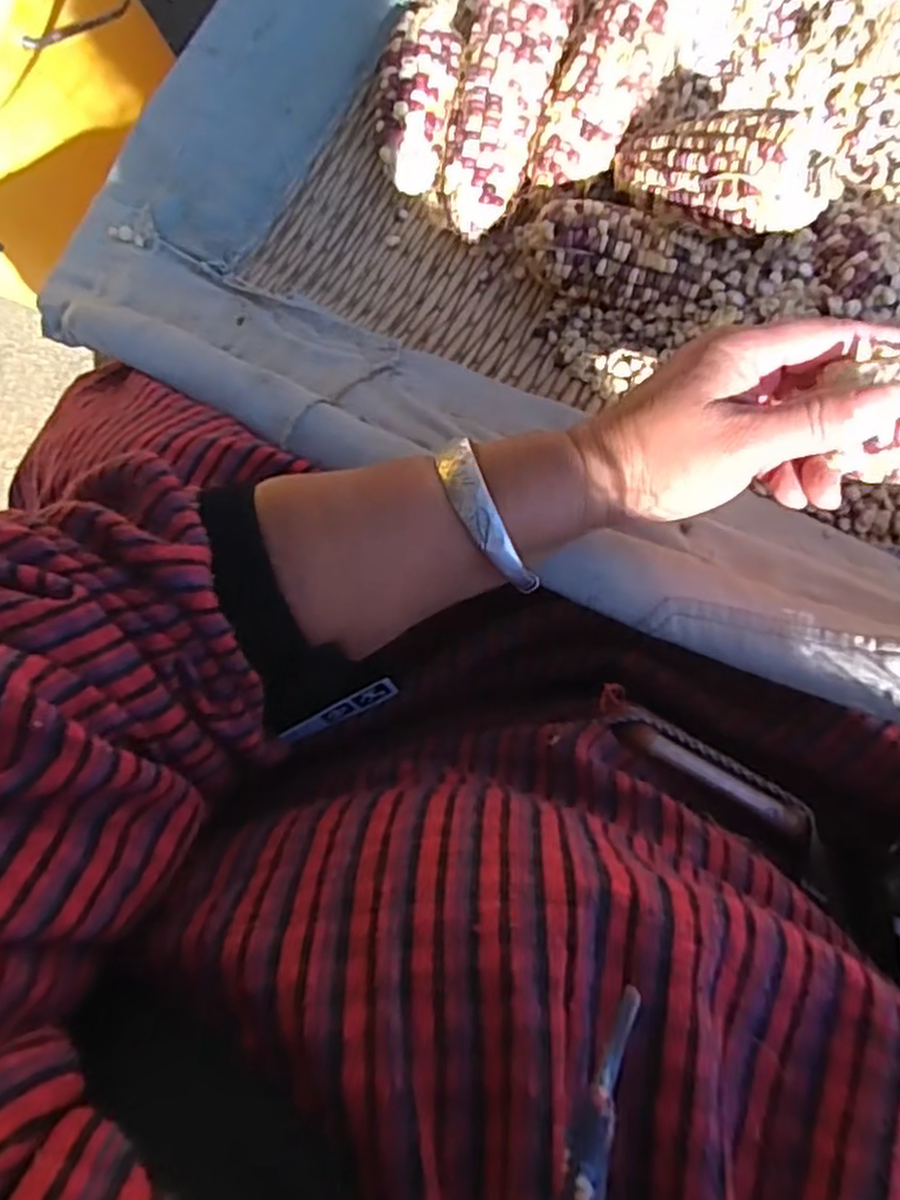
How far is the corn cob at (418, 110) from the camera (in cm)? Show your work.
Edges: (435, 2), (395, 190)
Real size ~ 10.8 cm
Apparent size = sqrt((435 - 395)**2 + (190 - 2)**2) = 192 px
Focal length ~ 750 px
Depth = focal length * real size / apparent size = 750 * 10.8 / 192 = 42.2 cm
